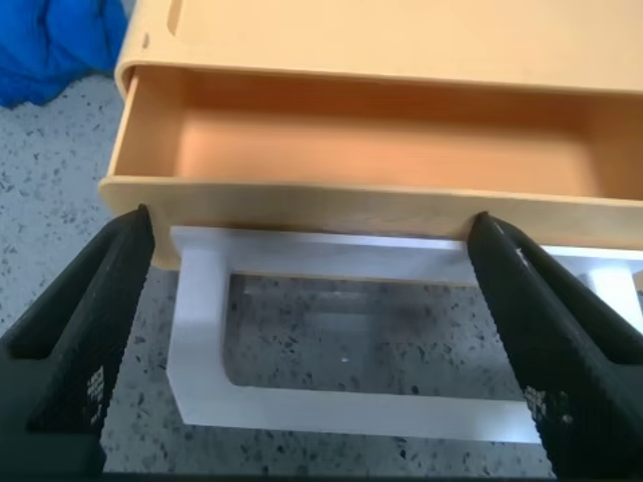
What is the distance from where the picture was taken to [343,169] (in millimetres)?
183

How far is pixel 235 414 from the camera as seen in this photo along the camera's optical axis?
0.425 feet

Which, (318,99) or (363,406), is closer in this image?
(363,406)

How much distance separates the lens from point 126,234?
0.340 feet

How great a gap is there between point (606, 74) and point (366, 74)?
7.1cm

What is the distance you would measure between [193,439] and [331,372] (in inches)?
2.22

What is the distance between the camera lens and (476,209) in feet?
0.403

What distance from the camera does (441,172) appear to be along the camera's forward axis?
19.0 centimetres

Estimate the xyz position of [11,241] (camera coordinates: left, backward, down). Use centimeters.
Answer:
(13.3, -17.4, 0.0)

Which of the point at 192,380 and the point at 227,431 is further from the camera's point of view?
the point at 227,431

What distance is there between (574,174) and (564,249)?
0.074 meters

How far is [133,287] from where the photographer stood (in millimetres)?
105

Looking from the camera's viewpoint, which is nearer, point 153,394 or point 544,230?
point 544,230

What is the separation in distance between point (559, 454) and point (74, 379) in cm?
9.2

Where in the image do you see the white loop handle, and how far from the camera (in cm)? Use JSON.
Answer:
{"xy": [387, 415], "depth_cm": 13.5}

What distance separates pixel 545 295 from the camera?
0.095 m

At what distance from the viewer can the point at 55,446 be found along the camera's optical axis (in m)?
0.057

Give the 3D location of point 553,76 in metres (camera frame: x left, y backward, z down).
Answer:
(-0.067, -0.134, -0.048)
